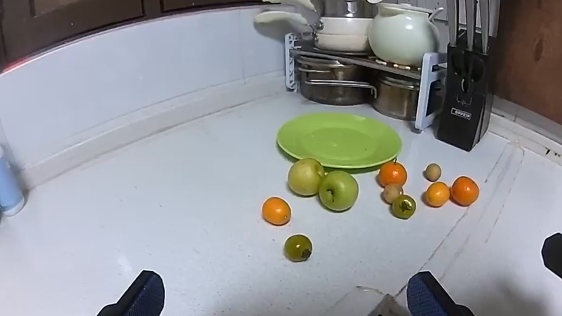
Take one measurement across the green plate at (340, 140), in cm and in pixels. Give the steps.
Physical span ≈ 21.9 cm
Edges: (277, 135), (401, 146)
Apparent span = √((401 − 277)² + (146 − 135)²) = 124 px
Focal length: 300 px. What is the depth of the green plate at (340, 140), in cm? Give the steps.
Distance = focal length × physical span ÷ apparent span = 300 × 21.9 ÷ 124 = 53.0 cm
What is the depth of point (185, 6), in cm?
58.0
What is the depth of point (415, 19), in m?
0.466
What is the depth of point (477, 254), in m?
0.292
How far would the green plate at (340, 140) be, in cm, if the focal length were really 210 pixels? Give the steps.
Distance = focal length × physical span ÷ apparent span = 210 × 21.9 ÷ 124 = 37.1 cm
